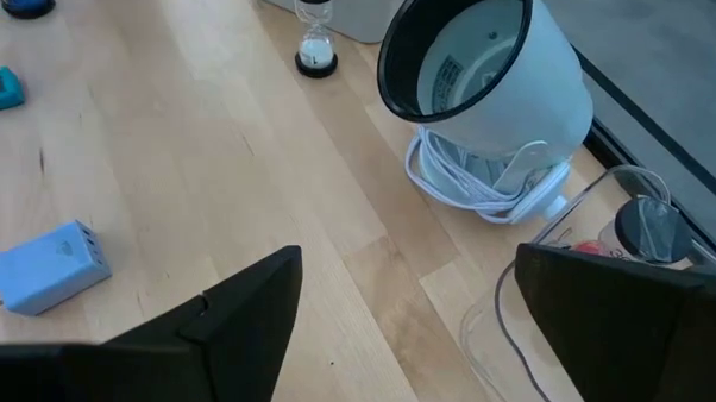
wrist-cam gripper alignment to the pale-blue block at column 55, row 264 - left by 239 millimeters and down by 84 millimeters
lateral correction for the dark round cap at column 653, row 232 - right
TCP approach offset of the dark round cap at column 653, row 232 - 130 millimeters
camera range to the pale-blue block at column 55, row 264 - 272 millimeters
